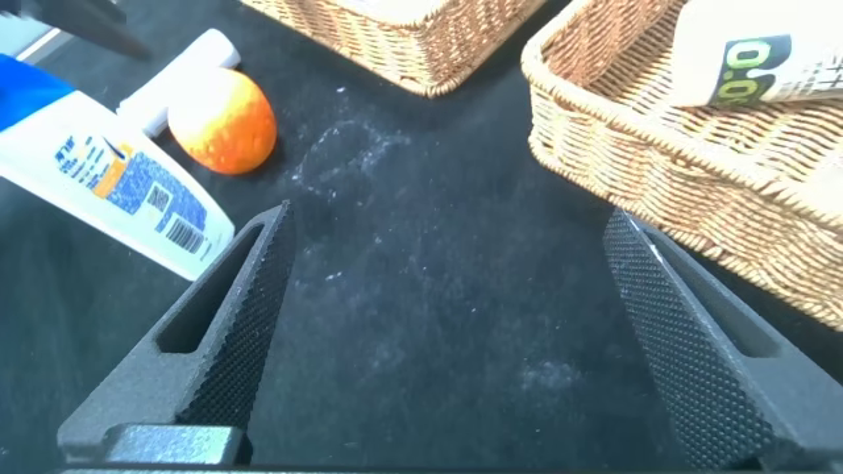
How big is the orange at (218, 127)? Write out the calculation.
Actual size ≈ 7.1 cm
Edge pixels: (191, 155), (259, 87)
Size in the image = √((259 - 191)² + (155 - 87)²) = 96 px
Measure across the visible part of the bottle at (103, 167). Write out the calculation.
Actual size ≈ 5.7 cm
Edge pixels: (77, 216), (127, 126)
Size in the image = √((127 - 77)² + (216 - 126)²) = 103 px
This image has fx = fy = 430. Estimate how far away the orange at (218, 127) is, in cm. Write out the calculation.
Depth = focal length × actual size / size in the image = 430 × 7.1 / 96 = 31.8 cm
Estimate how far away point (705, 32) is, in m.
0.220
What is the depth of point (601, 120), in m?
0.203
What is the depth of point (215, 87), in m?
0.301
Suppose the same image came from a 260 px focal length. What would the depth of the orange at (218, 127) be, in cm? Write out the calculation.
Depth = focal length × actual size / size in the image = 260 × 7.1 / 96 = 19.2 cm
